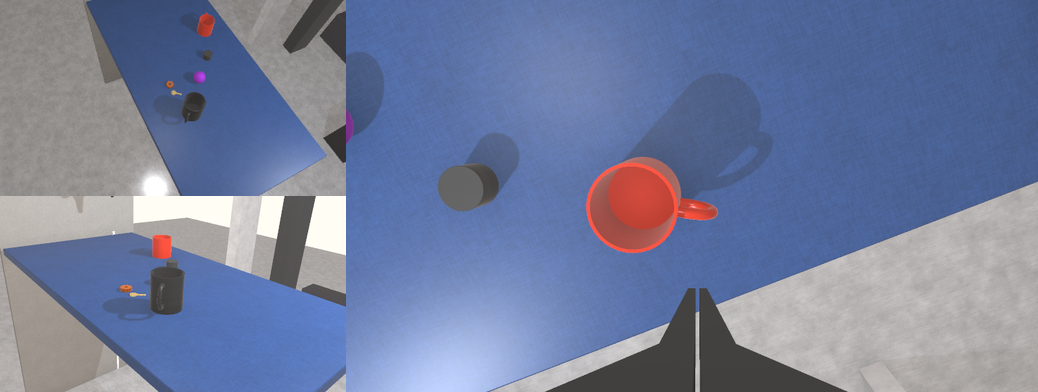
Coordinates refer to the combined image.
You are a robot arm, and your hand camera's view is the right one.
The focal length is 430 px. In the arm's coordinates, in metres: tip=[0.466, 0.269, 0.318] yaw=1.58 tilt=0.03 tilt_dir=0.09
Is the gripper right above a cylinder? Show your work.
Cylinder: at (468, 185)
Going straight down, the gripper lands at: (696, 181)
Error right in the picture ≈ -0.220 m
Error up in the picture ≈ -0.002 m
Picture right, in the arm's axes = (cos(yaw), sin(yaw)) = (cos(1.58), sin(1.58)) = (-0.009, 1.000)
Picture up, in the arm's axes = (-sin(yaw), cos(yaw)) = (-1.000, -0.009)
Move = error right × picture right + error up × picture up = -0.220 × (-0.009, 1.000) + (-0.002) × (-1.000, -0.009) = (0.004, -0.220) m
Goal = tip + move = (0.466, 0.269) + (0.004, -0.220) = (0.470, 0.049) m
Length of the move = √(0.004² + (-0.220)²) = 0.220 m
Lined up (within 0.02 m)? 0.220 ≥ 0.02, so no
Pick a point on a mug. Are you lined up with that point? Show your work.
Mug: at (639, 206)
Going straight down, the gripper lands at: (696, 181)
Error right in the picture ≈ -0.058 m
Error up in the picture ≈ -0.024 m
Picture right, in the arm's axes = (cos(yaw), sin(yaw)) = (cos(1.58), sin(1.58)) = (-0.009, 1.000)
Picture up, in the arm's axes = (-sin(yaw), cos(yaw)) = (-1.000, -0.009)
Move = error right × picture right + error up × picture up = -0.058 × (-0.009, 1.000) + (-0.024) × (-1.000, -0.009) = (0.025, -0.058) m
Goal = tip + move = (0.466, 0.269) + (0.025, -0.058) = (0.491, 0.211) m
Length of the move = √(0.025² + (-0.058)²) = 0.063 m
Lined up (within 0.02 m)? 0.063 ≥ 0.02, so no
